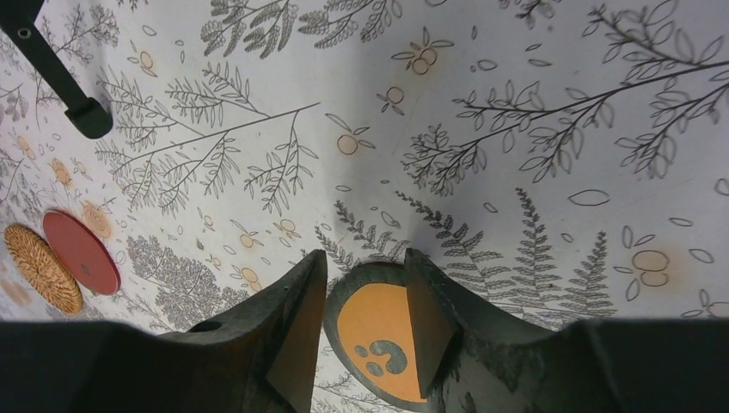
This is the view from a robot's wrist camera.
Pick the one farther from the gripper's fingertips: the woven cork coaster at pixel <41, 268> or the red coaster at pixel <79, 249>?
the woven cork coaster

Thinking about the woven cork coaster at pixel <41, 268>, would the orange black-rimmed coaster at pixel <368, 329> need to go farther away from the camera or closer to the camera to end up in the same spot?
farther

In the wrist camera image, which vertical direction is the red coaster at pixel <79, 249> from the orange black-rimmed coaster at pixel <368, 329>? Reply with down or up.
up

